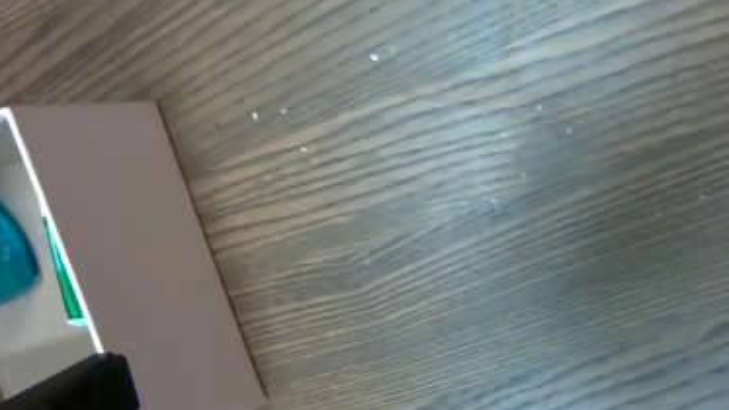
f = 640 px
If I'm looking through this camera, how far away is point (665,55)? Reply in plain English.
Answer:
It's 28.5 cm away.
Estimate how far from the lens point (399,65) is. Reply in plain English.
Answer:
Point (399,65) sits about 32.7 cm away.
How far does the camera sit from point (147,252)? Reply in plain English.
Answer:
That's 32.9 cm.
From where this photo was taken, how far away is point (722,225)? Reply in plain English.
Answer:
Close to 29.1 cm.
